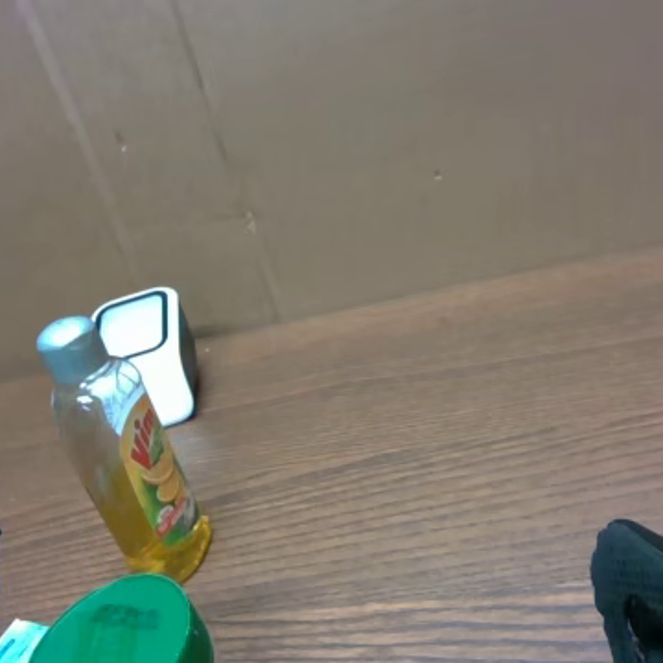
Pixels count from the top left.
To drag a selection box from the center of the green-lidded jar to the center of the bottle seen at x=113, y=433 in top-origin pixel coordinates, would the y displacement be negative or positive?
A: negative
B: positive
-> A
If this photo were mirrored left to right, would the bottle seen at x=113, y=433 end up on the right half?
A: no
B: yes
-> B
